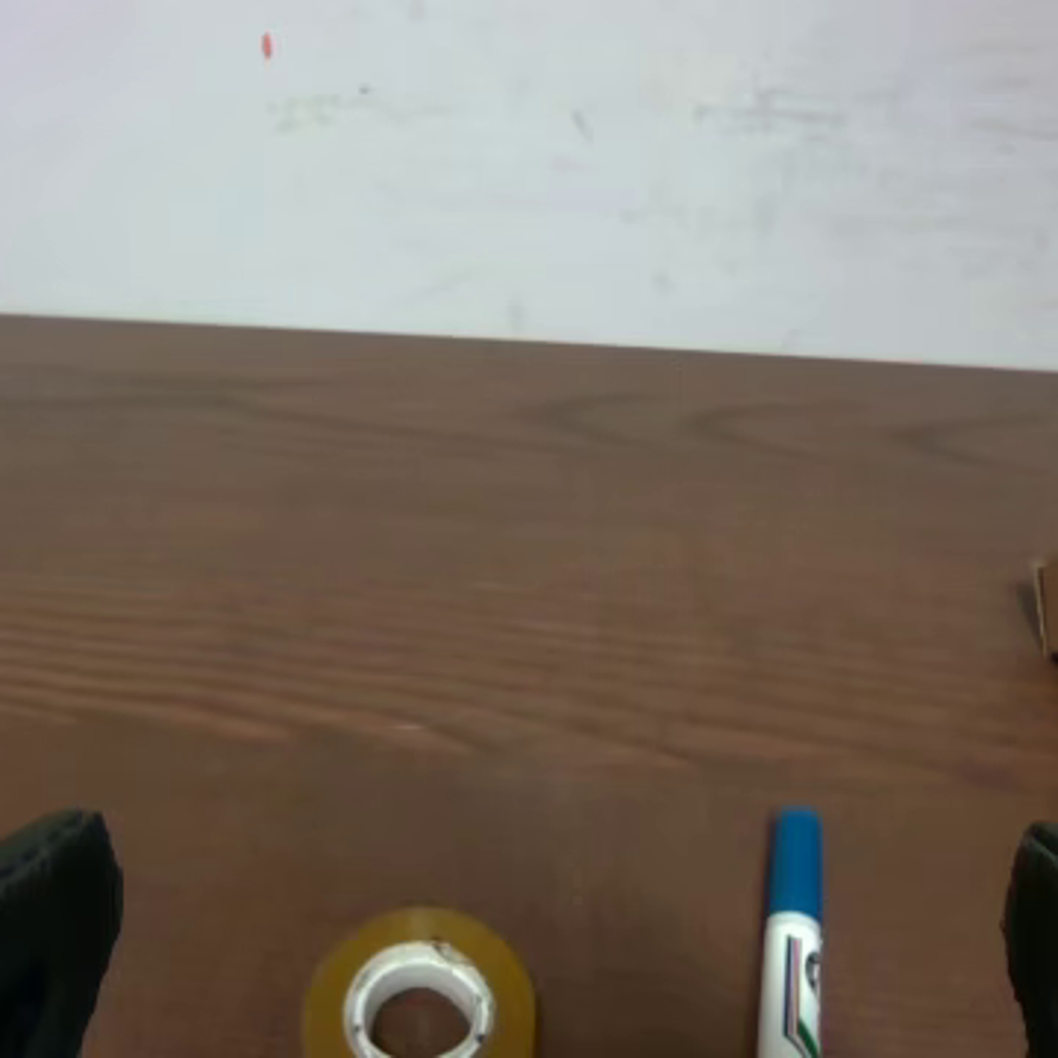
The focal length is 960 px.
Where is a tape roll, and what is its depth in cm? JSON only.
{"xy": [433, 950], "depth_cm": 23.9}
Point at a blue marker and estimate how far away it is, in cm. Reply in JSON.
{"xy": [792, 938], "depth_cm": 24.7}
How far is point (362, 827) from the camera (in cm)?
29.2
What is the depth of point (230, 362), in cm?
57.4
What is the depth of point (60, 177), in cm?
57.1
